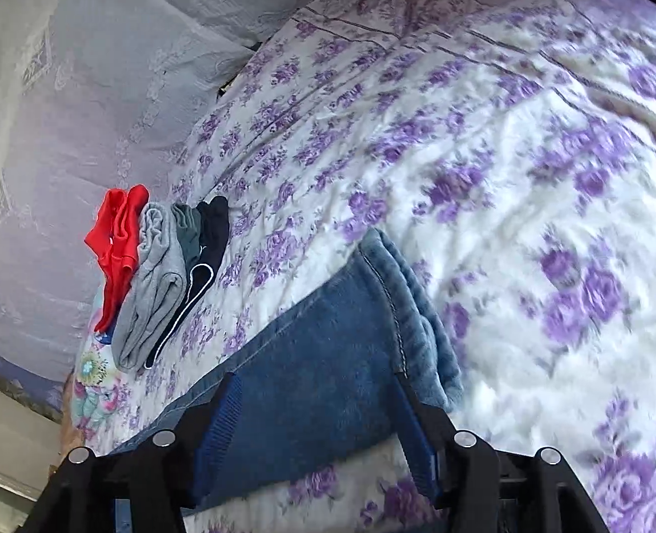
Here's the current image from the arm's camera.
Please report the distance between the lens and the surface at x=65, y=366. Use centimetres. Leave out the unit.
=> 89.7
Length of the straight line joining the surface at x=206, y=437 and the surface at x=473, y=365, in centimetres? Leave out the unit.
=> 10.5
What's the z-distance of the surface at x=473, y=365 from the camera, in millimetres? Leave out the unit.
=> 115
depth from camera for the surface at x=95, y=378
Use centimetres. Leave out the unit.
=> 45.9
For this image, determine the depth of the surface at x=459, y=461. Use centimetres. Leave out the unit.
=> 6.4
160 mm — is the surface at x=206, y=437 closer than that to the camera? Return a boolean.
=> True
